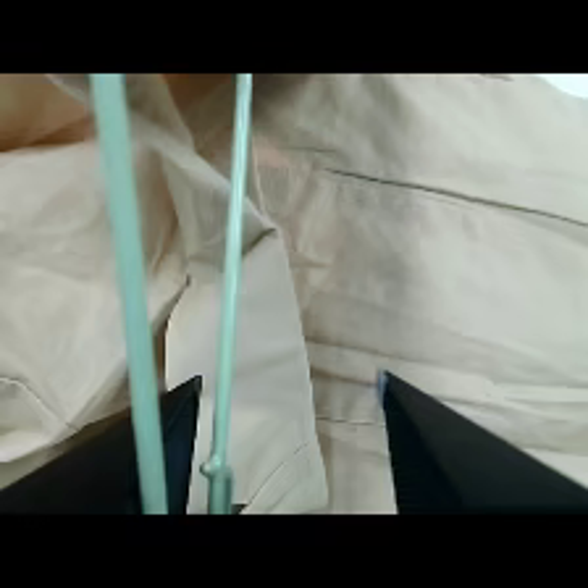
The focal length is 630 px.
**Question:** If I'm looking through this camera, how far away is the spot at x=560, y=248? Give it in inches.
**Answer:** Maybe 14.3 in.

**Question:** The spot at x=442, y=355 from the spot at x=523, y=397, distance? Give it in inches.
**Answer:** Somewhere around 2.0 in.

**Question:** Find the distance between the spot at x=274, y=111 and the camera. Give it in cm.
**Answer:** Somewhere near 36.9 cm.

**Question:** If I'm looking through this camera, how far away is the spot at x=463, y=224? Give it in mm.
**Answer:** About 364 mm.

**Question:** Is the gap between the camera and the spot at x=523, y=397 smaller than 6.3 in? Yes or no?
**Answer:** No.

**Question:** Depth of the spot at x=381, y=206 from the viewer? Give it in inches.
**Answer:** I'd estimate 14.2 in.

